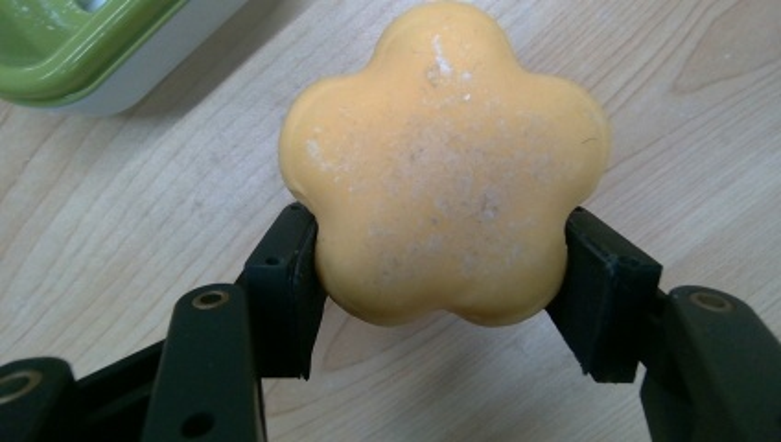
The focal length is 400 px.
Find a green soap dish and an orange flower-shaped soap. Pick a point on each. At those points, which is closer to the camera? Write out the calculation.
Green soap dish: pixel (91, 50), depth: about 9.5 cm
Orange flower-shaped soap: pixel (446, 146), depth: about 7.0 cm
Depths: 7.0 < 9.5
Answer: orange flower-shaped soap
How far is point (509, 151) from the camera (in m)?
0.07
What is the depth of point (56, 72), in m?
0.09
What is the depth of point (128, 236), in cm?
13.5
